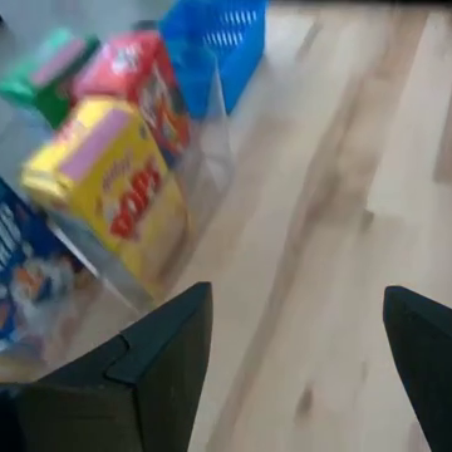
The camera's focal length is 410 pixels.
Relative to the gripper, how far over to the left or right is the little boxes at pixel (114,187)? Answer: 9.8cm left
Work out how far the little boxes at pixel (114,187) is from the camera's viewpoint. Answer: 24.1cm
